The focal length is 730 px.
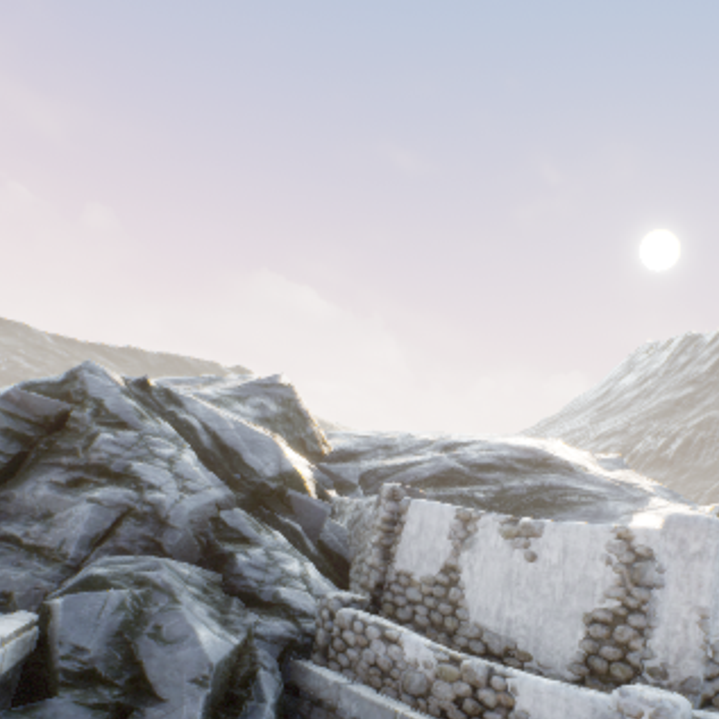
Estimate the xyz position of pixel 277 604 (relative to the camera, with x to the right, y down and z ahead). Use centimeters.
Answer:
(-138, 432, 1243)

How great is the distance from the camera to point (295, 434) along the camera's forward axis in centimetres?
2370

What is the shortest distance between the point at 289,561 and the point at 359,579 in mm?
1369

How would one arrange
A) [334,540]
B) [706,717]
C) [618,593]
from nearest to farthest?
[706,717] < [618,593] < [334,540]

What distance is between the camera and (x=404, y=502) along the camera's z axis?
12628 mm

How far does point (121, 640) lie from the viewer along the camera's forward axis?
11.1 metres

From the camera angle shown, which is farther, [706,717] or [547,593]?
[547,593]

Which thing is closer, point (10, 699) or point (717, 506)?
point (10, 699)

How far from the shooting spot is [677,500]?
24668 millimetres

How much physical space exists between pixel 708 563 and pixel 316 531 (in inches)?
340

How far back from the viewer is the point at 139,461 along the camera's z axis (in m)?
13.8

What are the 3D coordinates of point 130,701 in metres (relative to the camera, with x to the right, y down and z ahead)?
(-3.35, 5.15, 10.72)

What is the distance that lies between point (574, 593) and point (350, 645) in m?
3.99

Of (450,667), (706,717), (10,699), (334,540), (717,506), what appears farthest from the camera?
(717,506)

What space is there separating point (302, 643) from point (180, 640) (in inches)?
80.2

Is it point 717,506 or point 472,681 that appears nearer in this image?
point 472,681

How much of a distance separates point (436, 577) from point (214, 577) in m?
3.94

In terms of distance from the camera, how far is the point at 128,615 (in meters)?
11.3

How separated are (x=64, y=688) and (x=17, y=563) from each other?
3.24 m

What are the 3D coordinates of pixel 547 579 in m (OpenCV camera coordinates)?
(2.62, 3.09, 9.47)

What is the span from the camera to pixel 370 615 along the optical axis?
37.2ft

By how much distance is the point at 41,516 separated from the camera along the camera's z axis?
44.9 ft

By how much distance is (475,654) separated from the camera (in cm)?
1014
